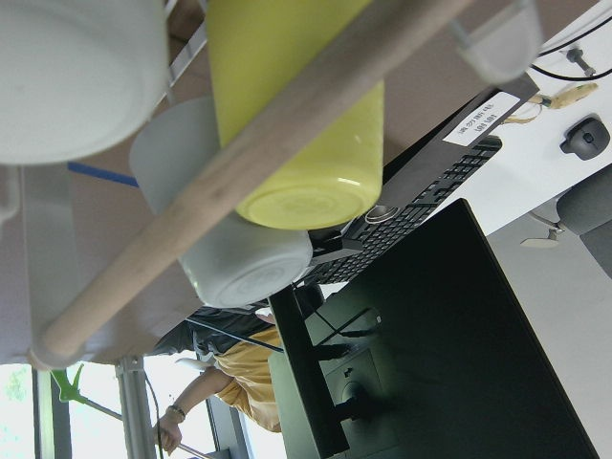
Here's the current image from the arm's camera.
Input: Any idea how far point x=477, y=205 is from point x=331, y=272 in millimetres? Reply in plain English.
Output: Looks like 324 mm.
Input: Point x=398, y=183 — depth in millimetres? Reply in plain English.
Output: It's 573 mm away.
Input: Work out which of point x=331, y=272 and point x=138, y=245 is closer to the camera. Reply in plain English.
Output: The nearer one is point x=138, y=245.
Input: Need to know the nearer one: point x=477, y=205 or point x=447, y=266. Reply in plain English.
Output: The nearer one is point x=447, y=266.
